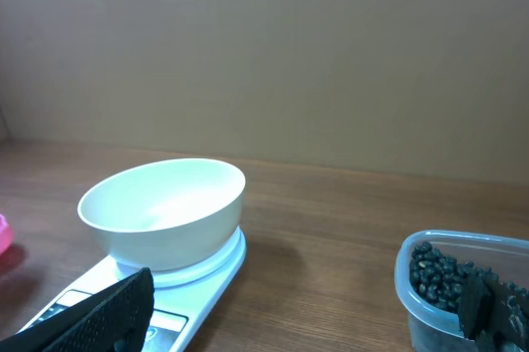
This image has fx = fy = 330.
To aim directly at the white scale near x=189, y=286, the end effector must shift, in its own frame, down.
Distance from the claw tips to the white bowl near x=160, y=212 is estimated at 36 centimetres.
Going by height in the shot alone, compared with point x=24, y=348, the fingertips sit higher.
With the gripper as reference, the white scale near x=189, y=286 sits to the left.
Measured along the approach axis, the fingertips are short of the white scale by 17 centimetres.
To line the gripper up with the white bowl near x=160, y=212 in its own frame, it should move 19 centimetres left and 14 centimetres down.
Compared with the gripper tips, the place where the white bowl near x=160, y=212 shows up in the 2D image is higher.
